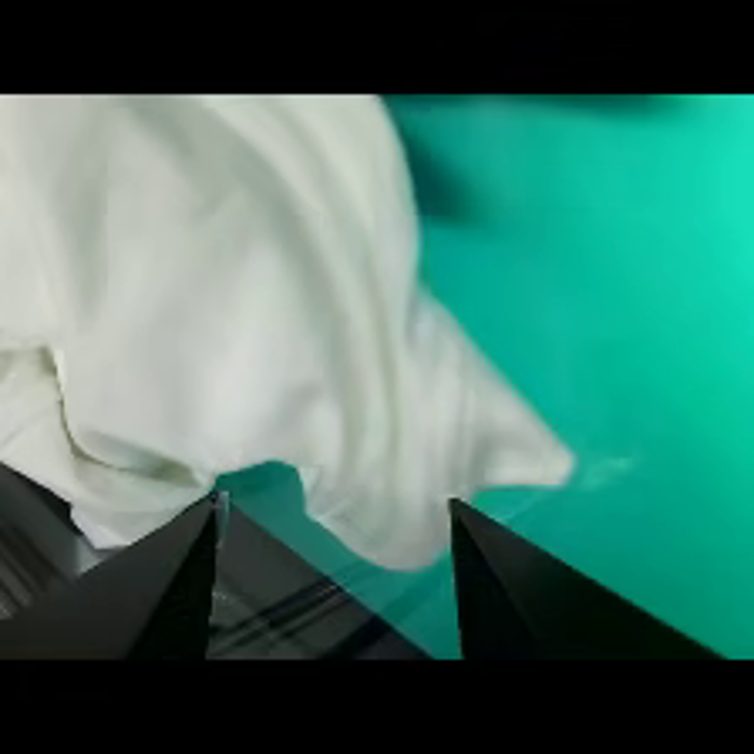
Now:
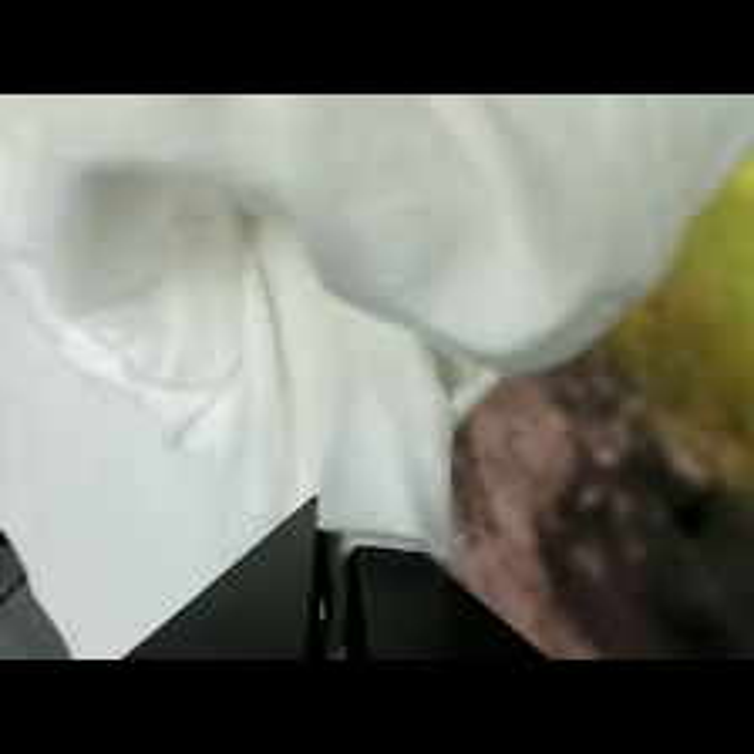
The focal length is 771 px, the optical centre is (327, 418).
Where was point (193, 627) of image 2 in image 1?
on the gripper
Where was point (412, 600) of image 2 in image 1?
on the gripper
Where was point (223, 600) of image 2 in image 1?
on the gripper
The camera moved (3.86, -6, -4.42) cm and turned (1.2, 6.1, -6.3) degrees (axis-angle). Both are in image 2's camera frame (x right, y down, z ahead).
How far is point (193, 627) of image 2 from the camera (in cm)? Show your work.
Same point in image 1: it moves with the camera, so can't triangulate
Depth ≈ 13.1 cm
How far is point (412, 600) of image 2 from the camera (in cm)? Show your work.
Same point in image 1: it moves with the camera, so can't triangulate
Depth ≈ 14.0 cm
